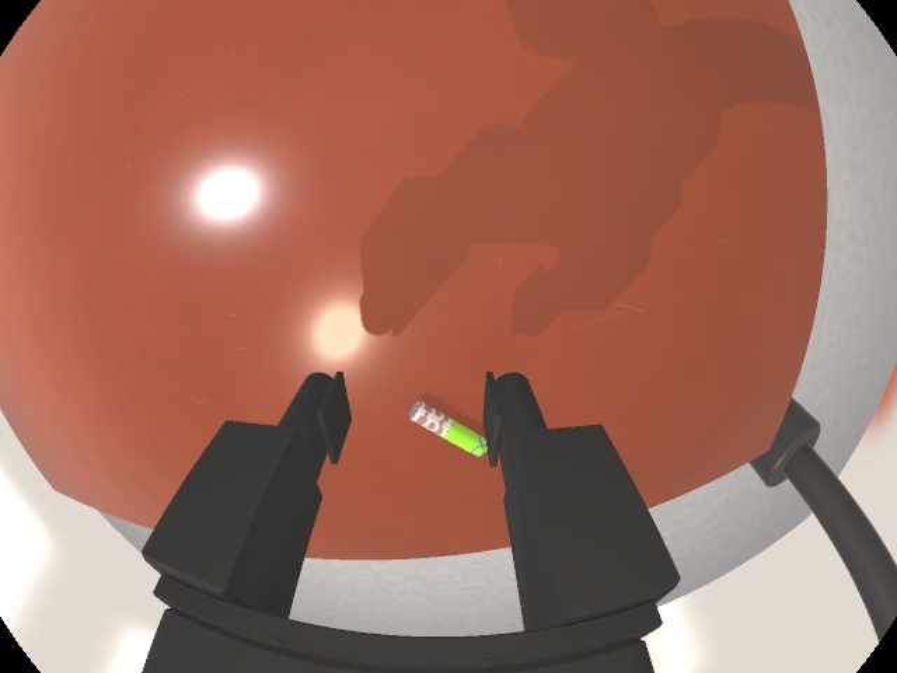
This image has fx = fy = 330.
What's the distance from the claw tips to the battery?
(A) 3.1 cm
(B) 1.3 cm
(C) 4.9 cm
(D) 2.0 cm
(C) 4.9 cm
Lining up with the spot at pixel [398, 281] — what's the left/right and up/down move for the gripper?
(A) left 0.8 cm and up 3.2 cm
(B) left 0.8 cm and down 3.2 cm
(A) left 0.8 cm and up 3.2 cm
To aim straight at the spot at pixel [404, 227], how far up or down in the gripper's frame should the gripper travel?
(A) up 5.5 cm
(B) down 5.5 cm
(A) up 5.5 cm
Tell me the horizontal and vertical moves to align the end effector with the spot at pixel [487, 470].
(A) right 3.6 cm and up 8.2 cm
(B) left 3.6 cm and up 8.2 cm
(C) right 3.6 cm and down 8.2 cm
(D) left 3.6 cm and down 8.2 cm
(C) right 3.6 cm and down 8.2 cm
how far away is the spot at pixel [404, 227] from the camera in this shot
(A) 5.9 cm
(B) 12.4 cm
(B) 12.4 cm
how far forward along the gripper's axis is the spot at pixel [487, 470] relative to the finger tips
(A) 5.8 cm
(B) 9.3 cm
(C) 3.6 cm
(C) 3.6 cm
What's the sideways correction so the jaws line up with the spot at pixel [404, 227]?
left 0.5 cm
